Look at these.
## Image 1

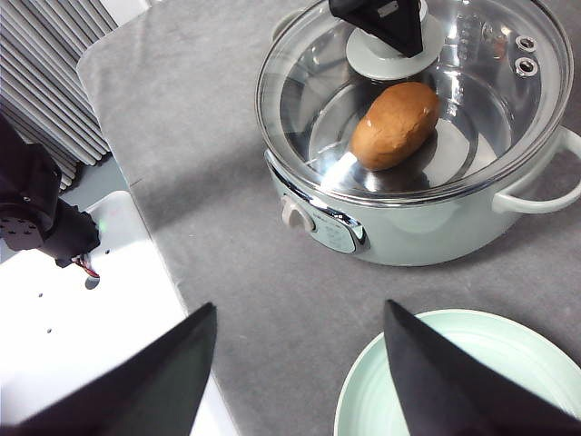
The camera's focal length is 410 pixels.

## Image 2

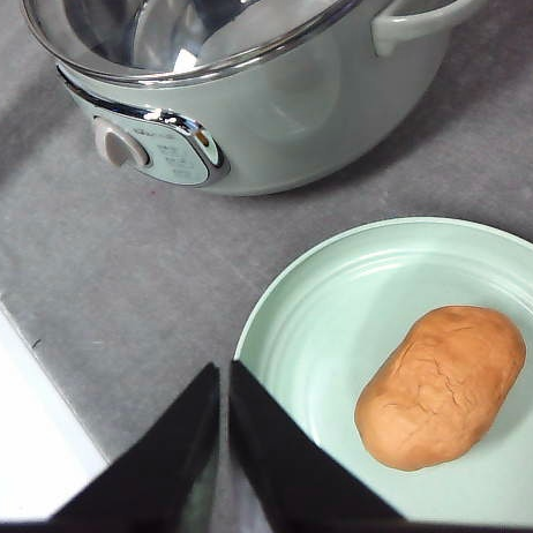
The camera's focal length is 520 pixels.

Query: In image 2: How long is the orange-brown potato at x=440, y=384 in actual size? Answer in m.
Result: approximately 0.089 m
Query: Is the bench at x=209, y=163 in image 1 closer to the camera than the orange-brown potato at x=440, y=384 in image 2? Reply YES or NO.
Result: NO
